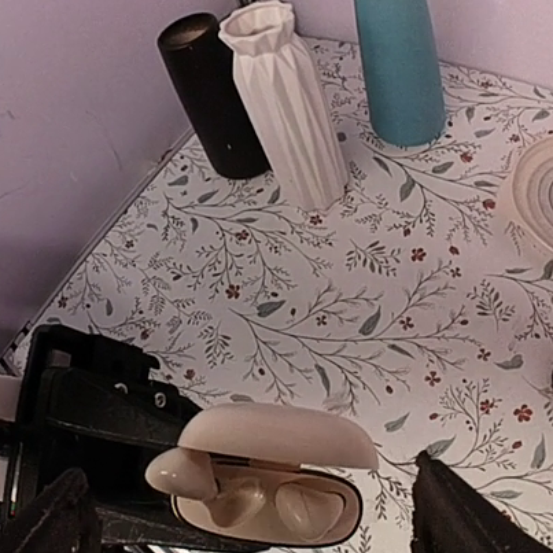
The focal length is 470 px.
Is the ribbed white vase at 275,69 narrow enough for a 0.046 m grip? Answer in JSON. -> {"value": false}
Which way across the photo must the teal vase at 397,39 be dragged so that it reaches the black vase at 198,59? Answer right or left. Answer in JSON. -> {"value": "left"}
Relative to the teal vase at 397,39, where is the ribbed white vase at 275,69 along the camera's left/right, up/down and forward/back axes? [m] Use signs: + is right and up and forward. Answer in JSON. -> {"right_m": -0.127, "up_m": -0.056, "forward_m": -0.036}
